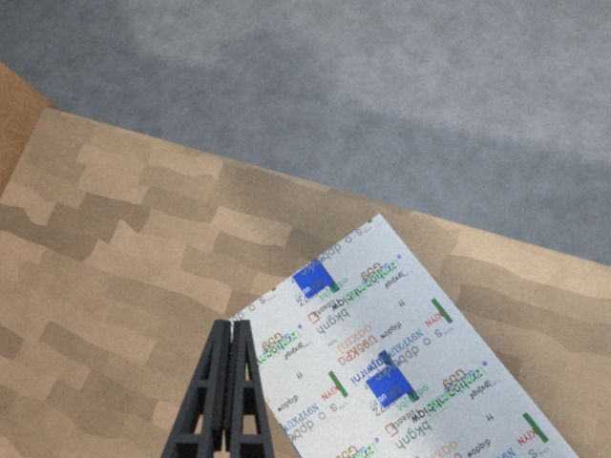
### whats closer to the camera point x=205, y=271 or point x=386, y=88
The nearer to the camera, of point x=205, y=271 and point x=386, y=88, is point x=205, y=271.

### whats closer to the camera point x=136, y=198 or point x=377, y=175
The nearer to the camera, of point x=136, y=198 and point x=377, y=175, is point x=136, y=198.

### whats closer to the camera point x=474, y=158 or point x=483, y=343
The nearer to the camera, of point x=474, y=158 and point x=483, y=343, is point x=483, y=343.

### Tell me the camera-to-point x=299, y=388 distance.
Measured from the camera, point x=299, y=388 is 40.1 cm away.

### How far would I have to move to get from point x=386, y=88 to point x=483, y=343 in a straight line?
Point x=483, y=343 lies at a distance from point x=386, y=88 of about 97.1 cm.

